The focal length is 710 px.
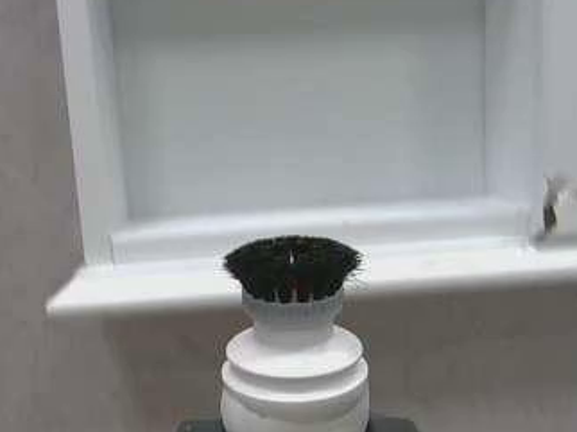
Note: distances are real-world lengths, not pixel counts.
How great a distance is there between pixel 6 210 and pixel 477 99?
0.342 m

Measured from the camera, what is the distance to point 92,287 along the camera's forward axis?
1.295ft

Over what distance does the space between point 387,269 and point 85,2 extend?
0.226 m

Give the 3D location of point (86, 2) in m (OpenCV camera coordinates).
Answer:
(-0.111, -0.117, 0.392)

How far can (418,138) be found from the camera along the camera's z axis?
19.90 inches

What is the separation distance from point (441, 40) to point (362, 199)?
0.401 ft

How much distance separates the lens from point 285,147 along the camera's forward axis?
0.498 meters

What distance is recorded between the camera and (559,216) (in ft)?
1.380

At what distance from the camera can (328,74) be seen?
49.6cm

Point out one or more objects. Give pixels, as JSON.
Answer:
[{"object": "brush-capped bottle", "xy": [292, 388]}]

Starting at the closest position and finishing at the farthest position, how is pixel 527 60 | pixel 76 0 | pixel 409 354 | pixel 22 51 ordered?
pixel 76 0, pixel 527 60, pixel 22 51, pixel 409 354

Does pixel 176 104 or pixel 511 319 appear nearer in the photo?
pixel 176 104

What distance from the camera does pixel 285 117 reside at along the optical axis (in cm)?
49.6

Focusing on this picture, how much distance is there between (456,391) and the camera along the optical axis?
1.749 ft

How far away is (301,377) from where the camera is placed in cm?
16.8

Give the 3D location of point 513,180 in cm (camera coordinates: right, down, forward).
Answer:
(14.4, -2.2, 45.9)

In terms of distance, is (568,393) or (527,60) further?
(568,393)

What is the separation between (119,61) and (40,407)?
25.8 cm
